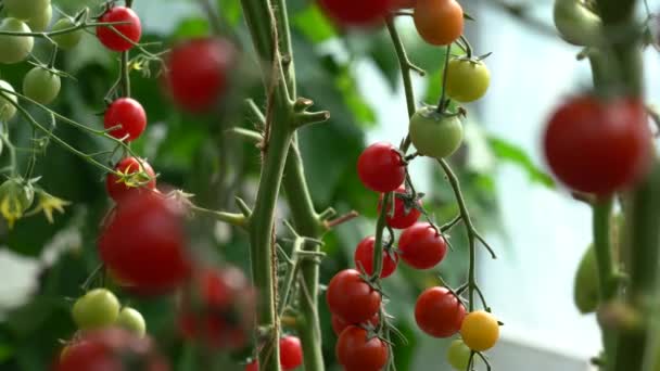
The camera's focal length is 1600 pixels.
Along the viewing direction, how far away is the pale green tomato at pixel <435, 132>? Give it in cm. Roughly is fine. 65 cm
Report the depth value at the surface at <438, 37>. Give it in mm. 642 mm
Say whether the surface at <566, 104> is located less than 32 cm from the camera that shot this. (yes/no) No
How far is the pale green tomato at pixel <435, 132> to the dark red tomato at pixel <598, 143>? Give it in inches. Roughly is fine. 8 in
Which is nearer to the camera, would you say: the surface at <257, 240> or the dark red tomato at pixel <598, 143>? The dark red tomato at pixel <598, 143>
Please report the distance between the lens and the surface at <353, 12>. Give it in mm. 470 mm
